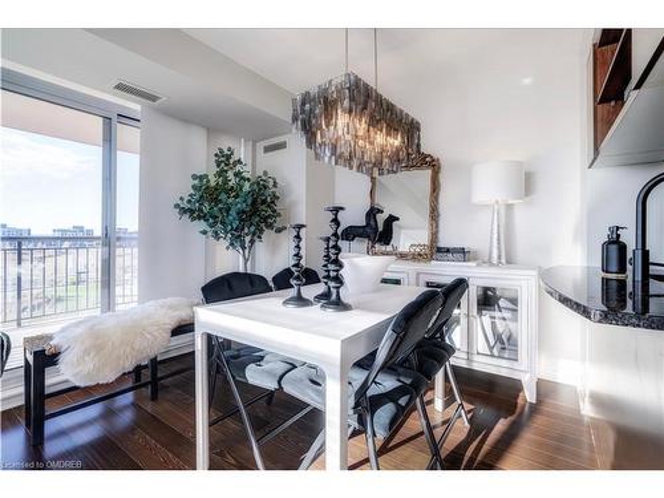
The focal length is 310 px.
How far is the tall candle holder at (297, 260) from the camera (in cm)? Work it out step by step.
Opposite edges: (298, 223), (298, 307)
Real size ≈ 39.2 cm
Size in pixels = 307 - 223 = 84 px
Distance = focal length · real size / size in pixels = 310 · 39.2 / 84 = 144.7 cm
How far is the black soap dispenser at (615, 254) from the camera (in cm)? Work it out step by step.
Opposite edges: (614, 225), (614, 276)
Real size ≈ 19.2 cm
Size in pixels = 276 - 225 = 51 px
Distance = focal length · real size / size in pixels = 310 · 19.2 / 51 = 116.7 cm
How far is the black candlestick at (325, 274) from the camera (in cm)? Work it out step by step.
Opposite edges: (329, 235), (320, 303)
Real size ≈ 30.8 cm
Size in pixels = √((329 - 320)² + (303 - 235)²) = 69 px
Distance = focal length · real size / size in pixels = 310 · 30.8 / 69 = 138.4 cm
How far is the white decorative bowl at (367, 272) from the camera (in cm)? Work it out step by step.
Opposite edges: (341, 259), (395, 259)
Real size ≈ 28.9 cm
Size in pixels = 395 - 341 = 54 px
Distance = focal length · real size / size in pixels = 310 · 28.9 / 54 = 165.9 cm
